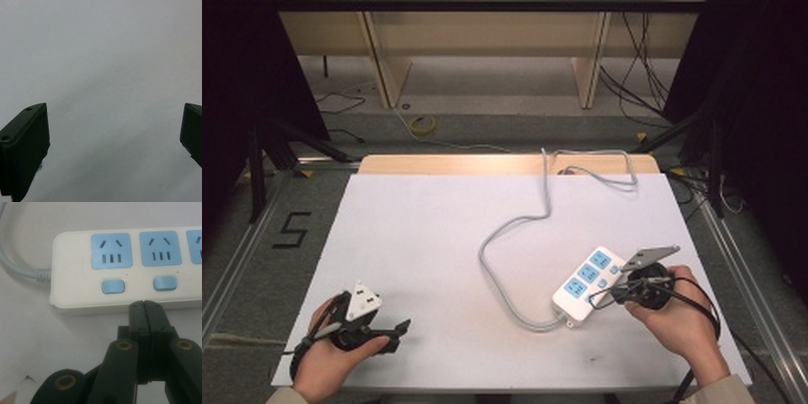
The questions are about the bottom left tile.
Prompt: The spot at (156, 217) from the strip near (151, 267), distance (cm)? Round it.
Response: 8cm

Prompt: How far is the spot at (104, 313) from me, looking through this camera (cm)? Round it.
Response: 17cm

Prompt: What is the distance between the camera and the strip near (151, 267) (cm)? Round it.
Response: 15cm

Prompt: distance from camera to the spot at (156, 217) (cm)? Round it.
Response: 19cm

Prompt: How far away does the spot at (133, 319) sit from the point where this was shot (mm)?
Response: 87mm

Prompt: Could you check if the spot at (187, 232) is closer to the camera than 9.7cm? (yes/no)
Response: no

